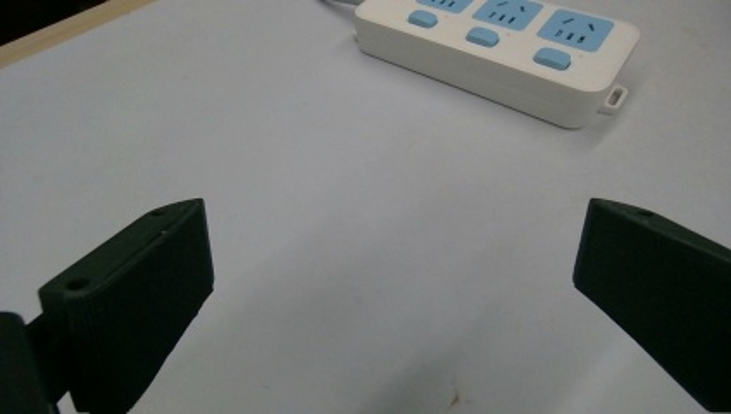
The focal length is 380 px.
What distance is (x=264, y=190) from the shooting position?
215 mm

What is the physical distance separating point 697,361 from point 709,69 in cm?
24.5

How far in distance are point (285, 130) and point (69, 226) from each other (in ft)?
0.45

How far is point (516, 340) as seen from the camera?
0.510 feet

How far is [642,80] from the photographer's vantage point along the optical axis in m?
0.23

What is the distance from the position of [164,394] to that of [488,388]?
0.444ft

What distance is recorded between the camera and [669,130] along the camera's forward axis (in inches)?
8.07

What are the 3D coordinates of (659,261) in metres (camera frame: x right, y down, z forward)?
(0.058, 0.011, 0.073)

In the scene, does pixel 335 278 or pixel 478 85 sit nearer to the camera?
pixel 335 278

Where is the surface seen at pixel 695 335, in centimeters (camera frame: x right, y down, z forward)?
(6.0, 2.3, 6.8)

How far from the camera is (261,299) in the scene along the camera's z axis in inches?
7.01

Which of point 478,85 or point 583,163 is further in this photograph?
point 478,85

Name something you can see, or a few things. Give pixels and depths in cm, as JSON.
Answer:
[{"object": "power strip", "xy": [500, 47], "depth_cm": 21.8}]

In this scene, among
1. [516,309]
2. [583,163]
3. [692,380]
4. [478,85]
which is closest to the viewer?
[692,380]

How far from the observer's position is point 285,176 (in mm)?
219

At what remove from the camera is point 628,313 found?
81mm

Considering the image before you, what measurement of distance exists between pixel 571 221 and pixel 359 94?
15.1 cm

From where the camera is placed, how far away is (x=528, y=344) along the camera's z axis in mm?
154
